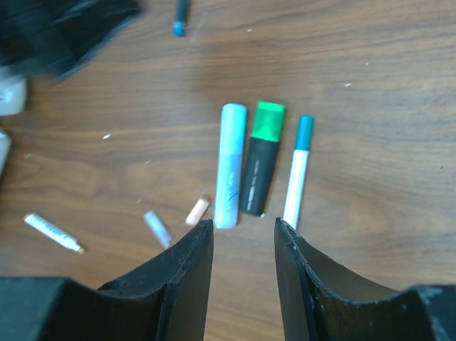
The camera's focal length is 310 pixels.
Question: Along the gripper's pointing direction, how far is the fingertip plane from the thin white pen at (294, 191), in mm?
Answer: 94

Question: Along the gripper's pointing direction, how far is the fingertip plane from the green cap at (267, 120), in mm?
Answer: 139

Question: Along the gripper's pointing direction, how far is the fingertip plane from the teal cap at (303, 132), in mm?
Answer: 128

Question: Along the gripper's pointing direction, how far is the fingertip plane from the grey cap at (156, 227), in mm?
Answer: 107

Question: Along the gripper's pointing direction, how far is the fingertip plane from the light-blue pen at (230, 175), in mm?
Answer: 115

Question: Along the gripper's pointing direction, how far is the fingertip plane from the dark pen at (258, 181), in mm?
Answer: 106

